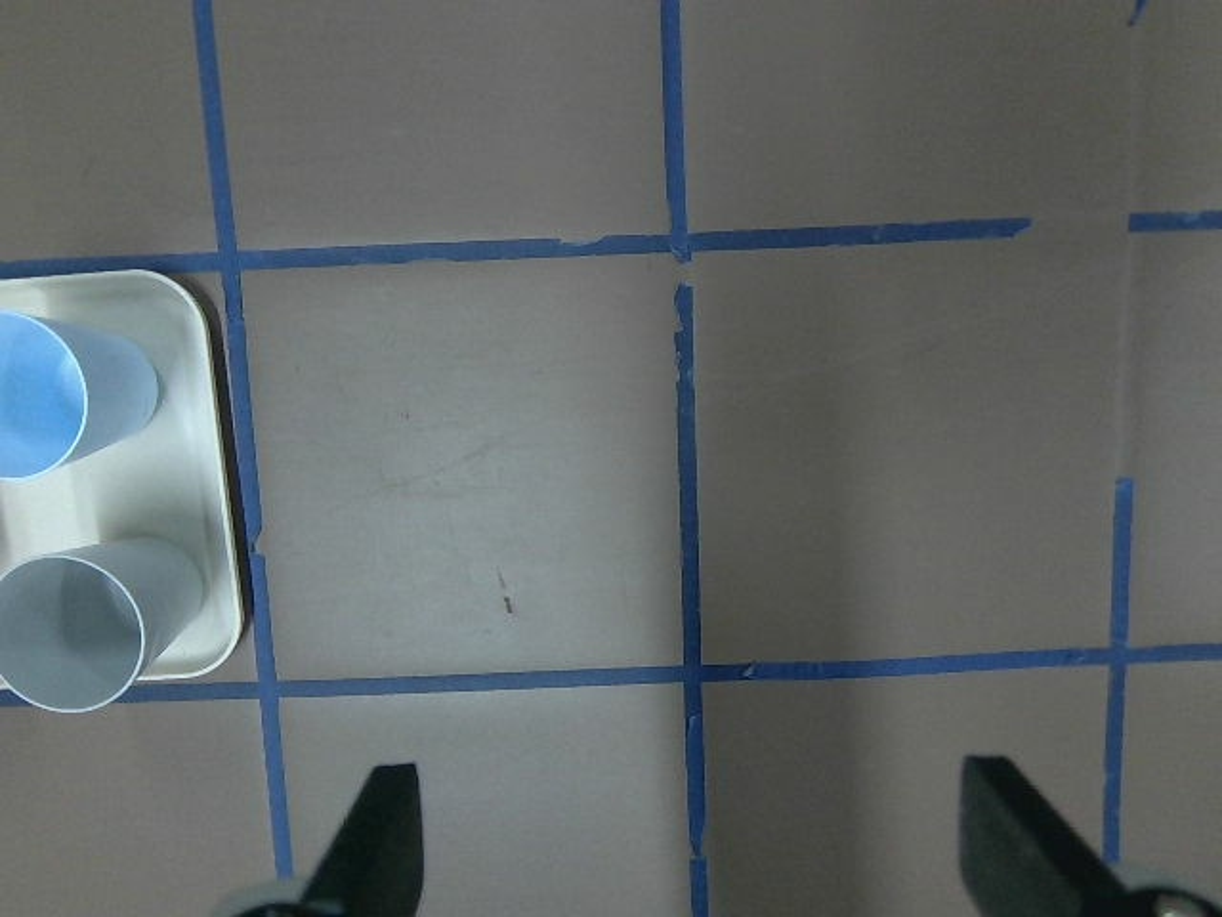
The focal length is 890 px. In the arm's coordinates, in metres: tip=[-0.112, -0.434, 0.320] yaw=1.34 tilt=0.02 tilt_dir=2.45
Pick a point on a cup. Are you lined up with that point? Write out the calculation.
Cup: pixel (90, 612)
Where the gripper would land: (639, 508)
Offset right in the image ≈ -0.293 m
Offset up in the image ≈ -0.046 m
Image right, in the arm's axes = (cos(yaw), sin(yaw)) = (cos(1.34), sin(1.34)) = (0.229, 0.973)
Image up, in the arm's axes = (-sin(yaw), cos(yaw)) = (-0.973, 0.229)
Move = offset right × image right + offset up × image up = -0.293 × (0.229, 0.973) + (-0.046) × (-0.973, 0.229) = (-0.022, -0.296) m
Target = tip + move = (-0.112, -0.434) + (-0.022, -0.296) = (-0.134, -0.730) m
Length of the move = √((-0.022)² + (-0.296)²) = 0.297 m
Lined up (within 0.02 m)? 0.297 ≥ 0.02, so no
